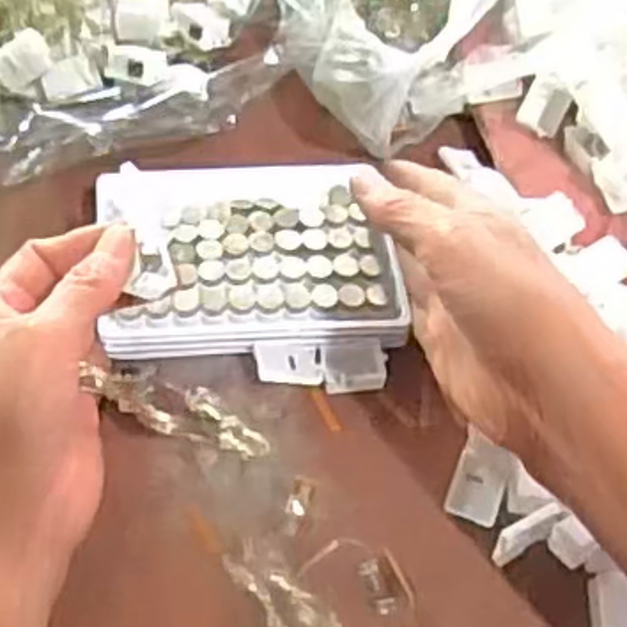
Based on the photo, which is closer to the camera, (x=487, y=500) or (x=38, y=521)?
(x=38, y=521)

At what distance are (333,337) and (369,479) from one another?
6.3cm

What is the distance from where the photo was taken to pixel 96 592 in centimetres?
36.5

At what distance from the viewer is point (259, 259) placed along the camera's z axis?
439mm

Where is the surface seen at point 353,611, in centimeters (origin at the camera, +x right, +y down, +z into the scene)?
(1.4, 10.8, 37.0)

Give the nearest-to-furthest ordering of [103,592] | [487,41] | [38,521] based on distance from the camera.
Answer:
[38,521], [103,592], [487,41]

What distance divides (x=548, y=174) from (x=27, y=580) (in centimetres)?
30.4

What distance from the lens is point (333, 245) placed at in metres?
0.446

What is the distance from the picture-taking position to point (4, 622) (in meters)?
0.303

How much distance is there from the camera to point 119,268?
360mm

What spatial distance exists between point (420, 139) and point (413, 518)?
0.213 m

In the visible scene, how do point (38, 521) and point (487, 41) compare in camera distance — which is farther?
point (487, 41)

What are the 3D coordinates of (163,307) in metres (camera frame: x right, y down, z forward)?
(-0.063, -0.002, 0.418)

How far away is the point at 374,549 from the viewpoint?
15.10 inches

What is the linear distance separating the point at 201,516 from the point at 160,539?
18 mm

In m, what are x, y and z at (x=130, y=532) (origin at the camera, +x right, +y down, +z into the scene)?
(-0.070, 0.083, 0.381)

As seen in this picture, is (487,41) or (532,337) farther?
(487,41)

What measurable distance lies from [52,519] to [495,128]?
0.994ft

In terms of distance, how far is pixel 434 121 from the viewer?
528mm

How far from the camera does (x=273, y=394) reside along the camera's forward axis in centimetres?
42.6

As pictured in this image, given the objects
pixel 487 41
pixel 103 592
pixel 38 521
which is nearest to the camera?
pixel 38 521

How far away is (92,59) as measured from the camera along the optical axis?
0.483 metres

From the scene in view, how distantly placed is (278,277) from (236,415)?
0.206ft
